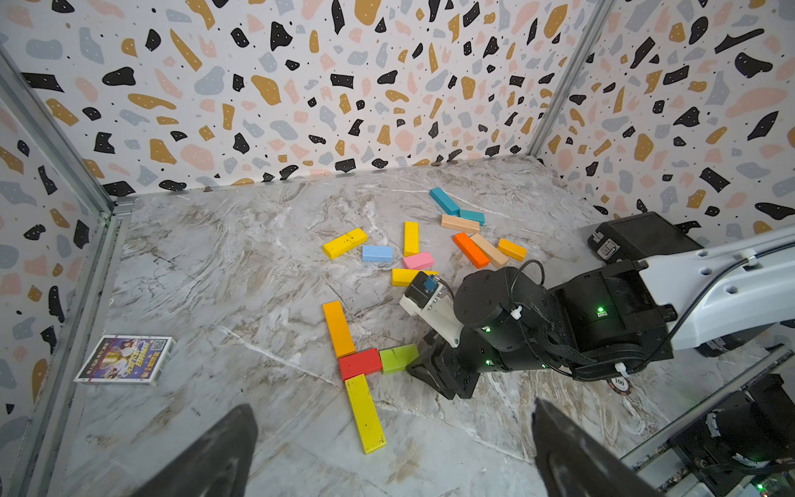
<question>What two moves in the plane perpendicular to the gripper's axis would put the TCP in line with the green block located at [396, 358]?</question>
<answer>right: 0.5 cm and down: 22.8 cm</answer>
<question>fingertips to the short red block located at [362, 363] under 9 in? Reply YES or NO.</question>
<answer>NO</answer>
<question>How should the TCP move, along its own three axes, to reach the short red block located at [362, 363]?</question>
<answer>left: 4.4 cm, down: 22.6 cm and forward: 23.9 cm</answer>
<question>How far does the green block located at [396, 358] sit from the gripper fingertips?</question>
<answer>34.0 cm</answer>
